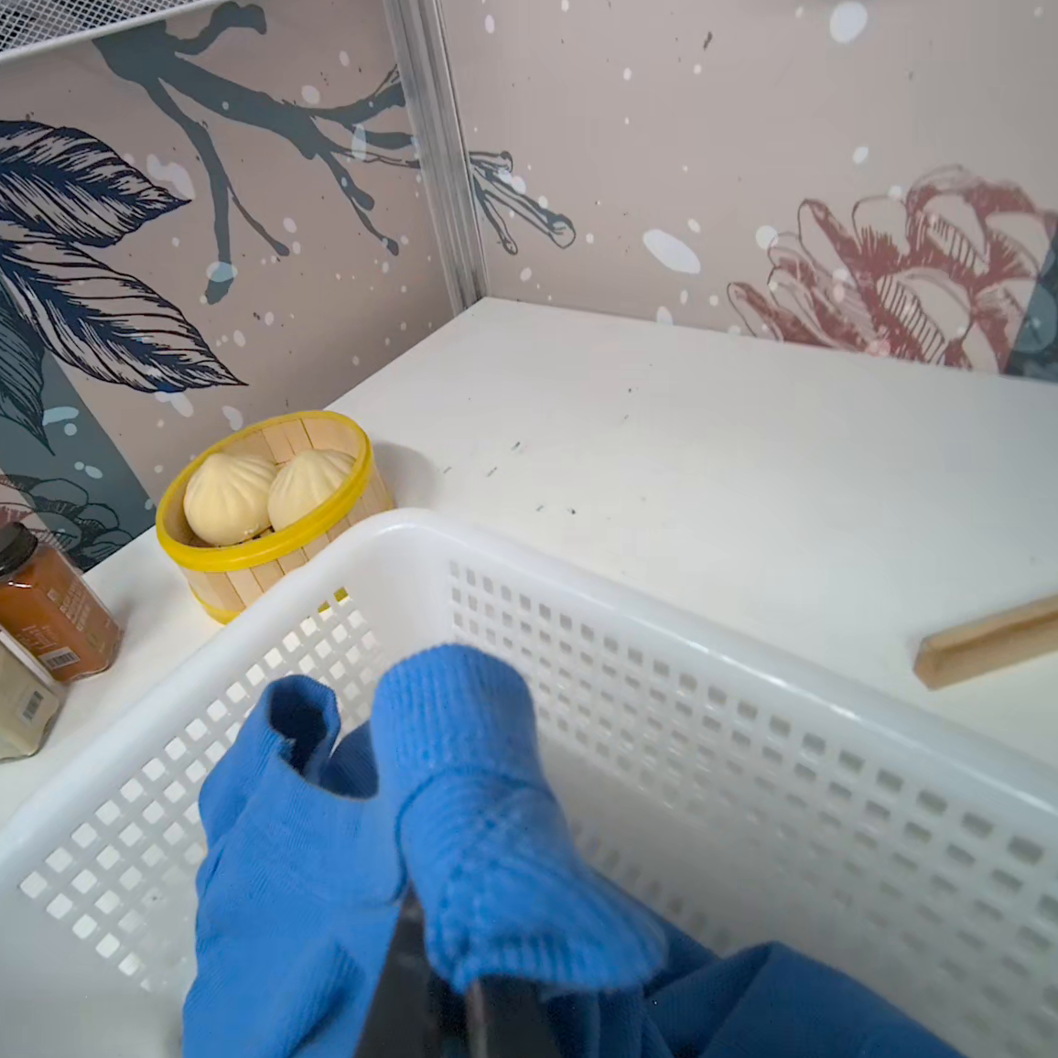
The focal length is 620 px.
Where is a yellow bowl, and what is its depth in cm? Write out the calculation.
Pixel: (233, 574)
Edge pixels: (176, 563), (364, 433)
Apparent size = √((364 − 176)² + (563 − 433)²) = 229 px
Real size ≈ 15.9 cm
Distance = focal length × real size ÷ apparent size = 620 × 15.9 ÷ 229 = 43.0 cm
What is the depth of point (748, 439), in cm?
45.2
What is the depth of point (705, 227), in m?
0.574
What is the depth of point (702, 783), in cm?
24.2
